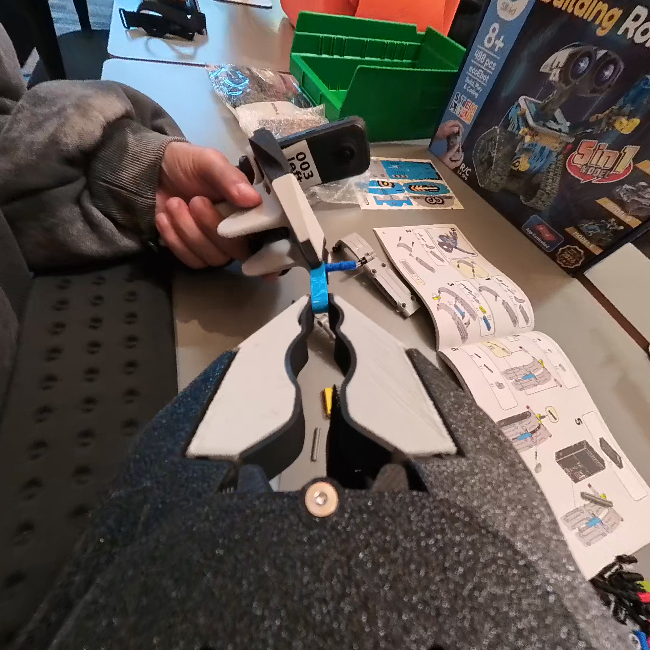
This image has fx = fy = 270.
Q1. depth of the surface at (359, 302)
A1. Roughly 29.0 centimeters.

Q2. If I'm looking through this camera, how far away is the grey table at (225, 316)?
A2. Roughly 25.4 centimeters.

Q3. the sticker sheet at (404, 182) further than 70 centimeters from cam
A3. No.

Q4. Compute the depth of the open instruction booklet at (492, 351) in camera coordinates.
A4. Roughly 26.9 centimeters.

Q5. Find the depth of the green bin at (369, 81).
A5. Roughly 38.1 centimeters.

